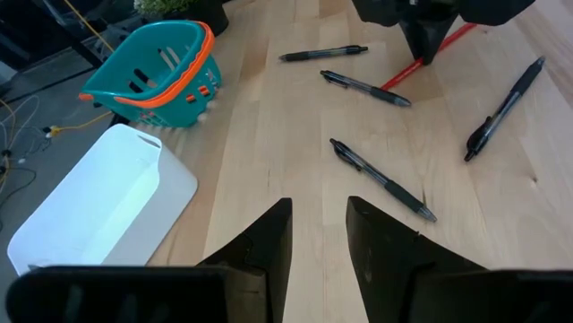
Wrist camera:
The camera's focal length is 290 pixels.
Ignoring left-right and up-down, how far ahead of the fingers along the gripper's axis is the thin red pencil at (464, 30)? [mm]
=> The thin red pencil at (464, 30) is 295 mm ahead.
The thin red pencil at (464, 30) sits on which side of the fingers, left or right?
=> My answer: right.
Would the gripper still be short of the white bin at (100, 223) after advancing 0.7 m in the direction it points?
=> No.
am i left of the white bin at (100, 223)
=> No.
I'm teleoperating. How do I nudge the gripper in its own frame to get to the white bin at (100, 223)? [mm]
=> In the end effector's own frame, reaching the white bin at (100, 223) takes a move of 288 mm to the left, 169 mm down and 270 mm forward.
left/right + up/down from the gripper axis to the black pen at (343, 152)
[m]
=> The sideways and vertical offset from the gripper's axis to the black pen at (343, 152) is 0.049 m to the right and 0.041 m down.
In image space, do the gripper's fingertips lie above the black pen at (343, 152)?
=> No.
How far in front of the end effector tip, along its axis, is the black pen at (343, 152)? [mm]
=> Something like 210 mm.
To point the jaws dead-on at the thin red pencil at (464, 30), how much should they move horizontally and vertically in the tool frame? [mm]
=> In gripper coordinates, pointing the fingers straight at the thin red pencil at (464, 30) calls for a shift of 205 mm to the right and 90 mm up.
